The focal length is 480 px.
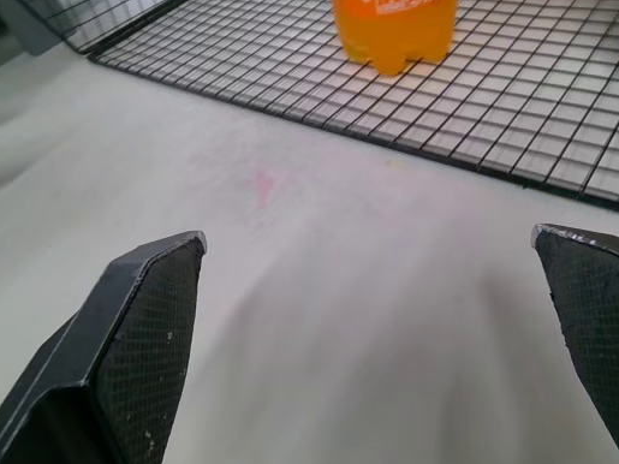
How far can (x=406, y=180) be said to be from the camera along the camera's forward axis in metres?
0.188

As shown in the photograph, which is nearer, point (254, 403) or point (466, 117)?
point (254, 403)

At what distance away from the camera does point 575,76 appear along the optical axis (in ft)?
0.693

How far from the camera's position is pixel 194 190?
0.212 m

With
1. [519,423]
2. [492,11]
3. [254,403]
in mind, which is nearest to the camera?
[519,423]

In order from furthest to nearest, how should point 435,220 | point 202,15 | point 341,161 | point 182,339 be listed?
1. point 202,15
2. point 341,161
3. point 435,220
4. point 182,339

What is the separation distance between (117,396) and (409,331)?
0.312 ft

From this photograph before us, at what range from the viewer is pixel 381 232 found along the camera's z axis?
171 mm

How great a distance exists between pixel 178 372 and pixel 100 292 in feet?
0.073

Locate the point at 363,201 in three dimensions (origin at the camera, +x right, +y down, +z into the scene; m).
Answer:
(0.021, -0.012, 0.185)

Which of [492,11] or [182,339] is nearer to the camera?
[182,339]

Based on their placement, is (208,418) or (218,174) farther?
(218,174)

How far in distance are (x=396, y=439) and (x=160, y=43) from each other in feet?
1.035

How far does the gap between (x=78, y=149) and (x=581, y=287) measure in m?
0.254

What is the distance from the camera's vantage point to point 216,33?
12.97 inches

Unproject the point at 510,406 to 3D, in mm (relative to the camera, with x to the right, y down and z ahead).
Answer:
(50, 44, 118)

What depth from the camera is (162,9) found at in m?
0.378

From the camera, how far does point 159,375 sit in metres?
0.075

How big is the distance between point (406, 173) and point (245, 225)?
0.068 meters

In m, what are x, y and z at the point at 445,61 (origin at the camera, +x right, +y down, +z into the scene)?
(0.071, -0.089, 0.244)

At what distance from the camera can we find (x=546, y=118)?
0.196 metres

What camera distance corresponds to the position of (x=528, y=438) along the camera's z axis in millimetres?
111
